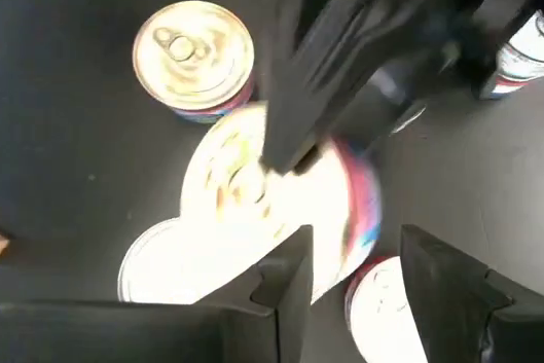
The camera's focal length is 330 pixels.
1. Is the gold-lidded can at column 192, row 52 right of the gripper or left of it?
left
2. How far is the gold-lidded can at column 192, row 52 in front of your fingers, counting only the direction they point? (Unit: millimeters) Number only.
161
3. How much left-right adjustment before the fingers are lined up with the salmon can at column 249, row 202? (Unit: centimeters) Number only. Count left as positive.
3.8
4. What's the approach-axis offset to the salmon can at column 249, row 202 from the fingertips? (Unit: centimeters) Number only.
2.6
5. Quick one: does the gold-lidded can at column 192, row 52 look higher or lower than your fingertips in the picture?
higher
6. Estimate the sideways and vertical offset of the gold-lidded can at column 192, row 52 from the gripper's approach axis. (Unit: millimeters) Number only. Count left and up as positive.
102, 60
